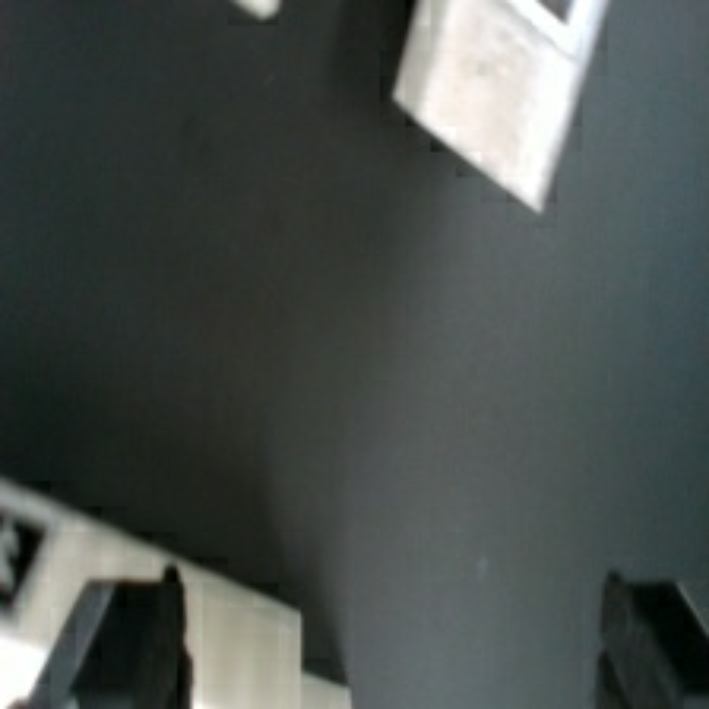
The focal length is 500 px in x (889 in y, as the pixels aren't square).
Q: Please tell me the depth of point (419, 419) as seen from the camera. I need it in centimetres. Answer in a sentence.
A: The estimated depth of point (419, 419) from the camera is 15.2 centimetres.
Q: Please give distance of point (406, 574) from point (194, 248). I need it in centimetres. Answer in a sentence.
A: distance from point (406, 574) to point (194, 248) is roughly 8.7 centimetres
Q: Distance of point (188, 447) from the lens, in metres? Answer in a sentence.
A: The estimated depth of point (188, 447) from the camera is 0.146 metres.
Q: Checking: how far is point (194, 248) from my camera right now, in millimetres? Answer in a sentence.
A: Point (194, 248) is at a depth of 135 millimetres.
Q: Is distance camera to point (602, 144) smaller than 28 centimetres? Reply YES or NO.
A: YES
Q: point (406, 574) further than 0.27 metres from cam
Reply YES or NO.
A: NO
